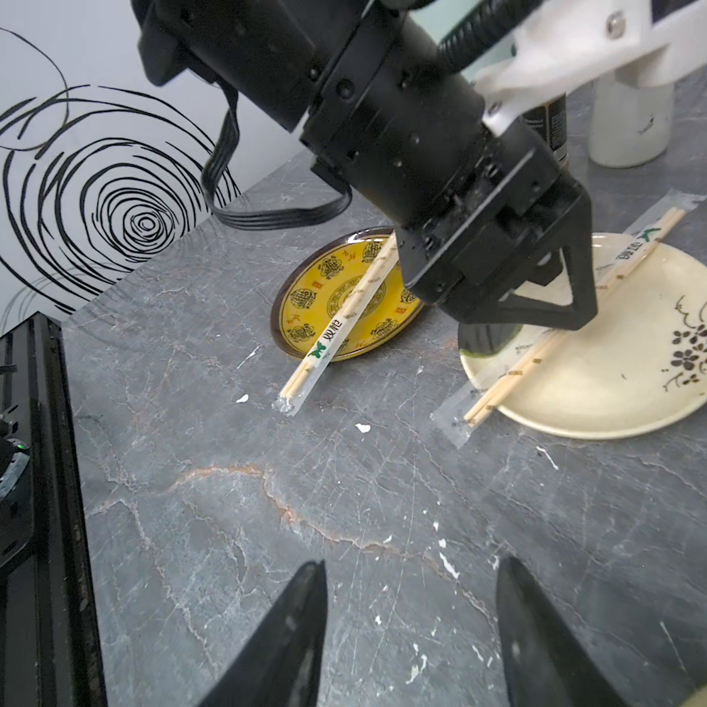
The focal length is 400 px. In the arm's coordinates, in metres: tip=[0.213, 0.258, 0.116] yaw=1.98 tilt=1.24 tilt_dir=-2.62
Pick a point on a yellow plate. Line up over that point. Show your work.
Yellow plate: pixel (320, 293)
Spot straight below the gripper: (488, 655)
Offset right in the picture ≈ -0.119 m
Offset up in the picture ≈ 0.260 m
Picture right, in the arm's axes = (cos(yaw), sin(yaw)) = (cos(1.98), sin(1.98)) = (-0.398, 0.917)
Picture up, in the arm's axes = (-sin(yaw), cos(yaw)) = (-0.917, -0.398)
Move = offset right * picture right + offset up * picture up = -0.119 * (-0.398, 0.917) + 0.260 * (-0.917, -0.398) = (-0.191, -0.213) m
New position = tip + move = (0.213, 0.258) + (-0.191, -0.213) = (0.022, 0.045) m
Distance to move = sqrt((-0.191)^2 + (-0.213)^2) = 0.286 m
Lined up before moving (within 0.02 m)? 0.286 >= 0.02, so no
